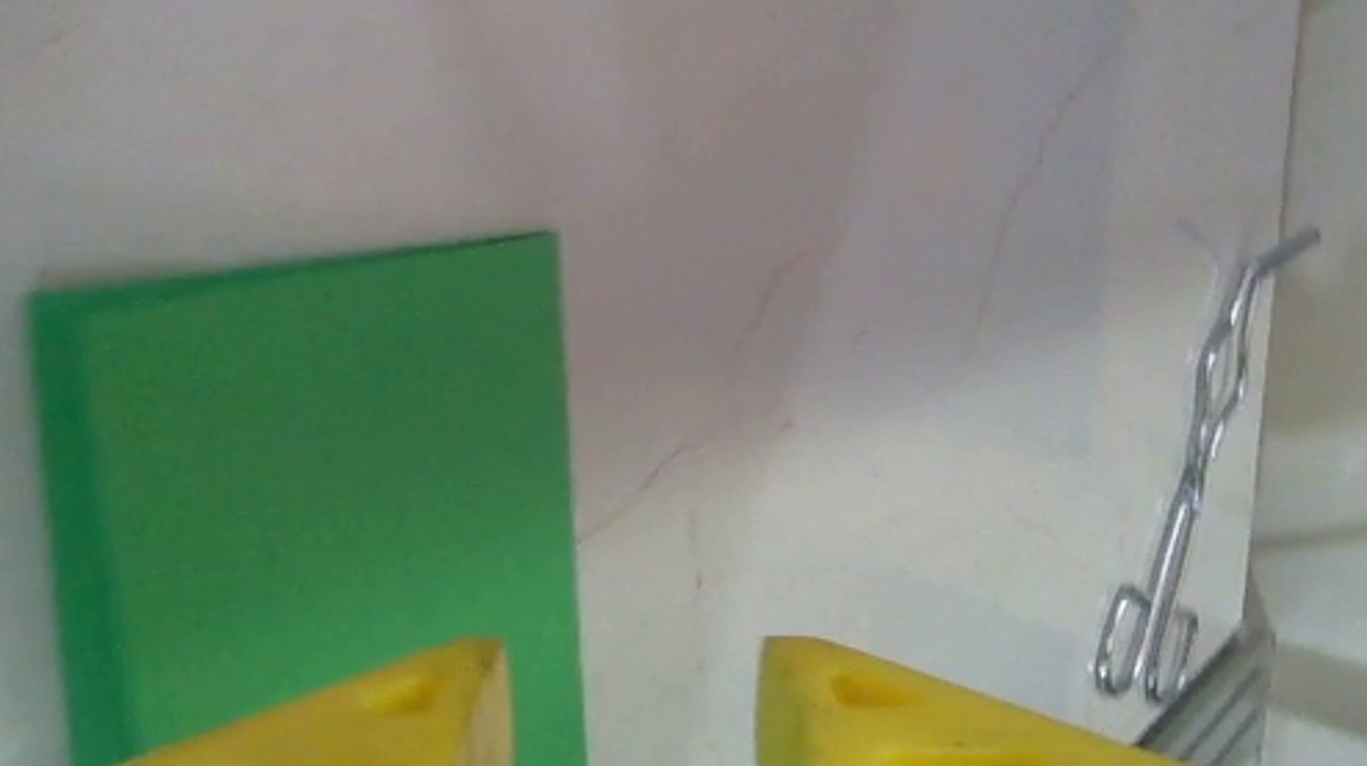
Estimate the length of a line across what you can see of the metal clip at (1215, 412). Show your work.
Actual span ~ 20.8 cm
Edges: (1134, 685), (1264, 253)
Span in pixels = sqrt((1264 - 1134)**2 + (685 - 253)**2) = 451 px
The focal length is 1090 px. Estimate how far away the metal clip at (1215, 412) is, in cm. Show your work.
Distance from the camera = focal length * actual span / span in pixels = 1090 * 20.8 / 451 = 50.3 cm
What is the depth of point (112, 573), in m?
0.161
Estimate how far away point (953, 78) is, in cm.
31.0
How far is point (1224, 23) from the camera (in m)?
0.458
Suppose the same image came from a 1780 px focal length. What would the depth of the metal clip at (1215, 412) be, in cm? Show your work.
Distance from the camera = focal length * actual span / span in pixels = 1780 * 20.8 / 451 = 82.1 cm
